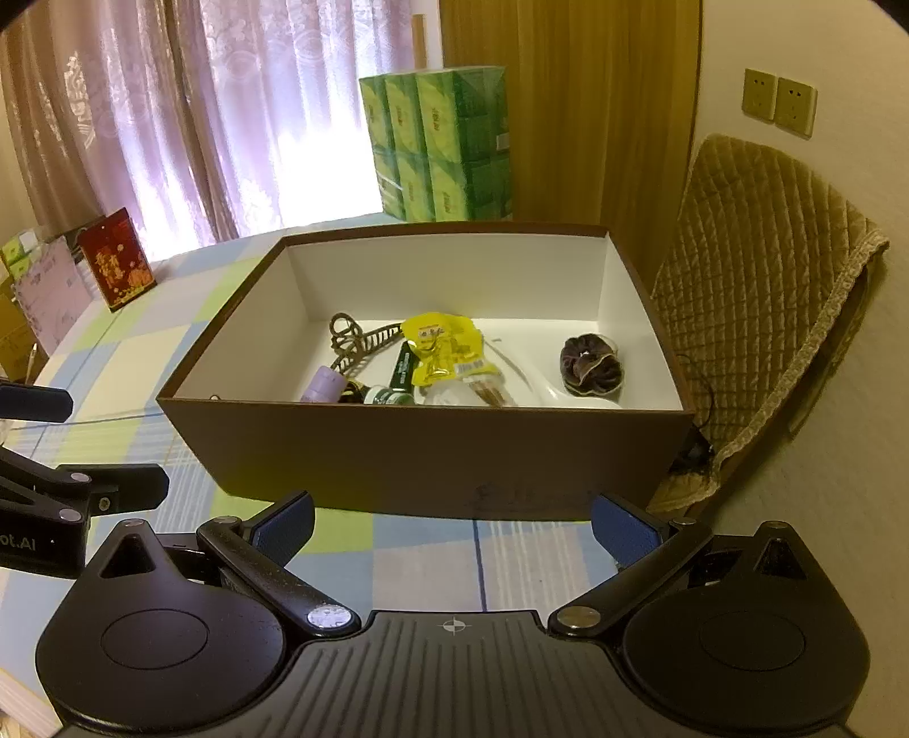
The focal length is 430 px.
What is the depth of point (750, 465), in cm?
67.8
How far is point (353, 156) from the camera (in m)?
1.375
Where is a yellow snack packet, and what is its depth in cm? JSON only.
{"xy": [446, 349], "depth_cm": 40.9}
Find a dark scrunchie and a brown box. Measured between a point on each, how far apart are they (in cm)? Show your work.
Dark scrunchie: at (590, 364), depth ≈ 34.3 cm
Brown box: at (432, 455), depth ≈ 24.8 cm
Offset across the image ≈ 14.1 cm
Depth offset = 34.3 - 24.8 = 9.5 cm
Distance = sqrt(offset across the image^2 + depth offset^2) = sqrt(14.1^2 + 9.5^2) = 17.0 cm
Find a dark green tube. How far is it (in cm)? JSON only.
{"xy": [404, 364], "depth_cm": 40.8}
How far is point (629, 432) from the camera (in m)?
0.217
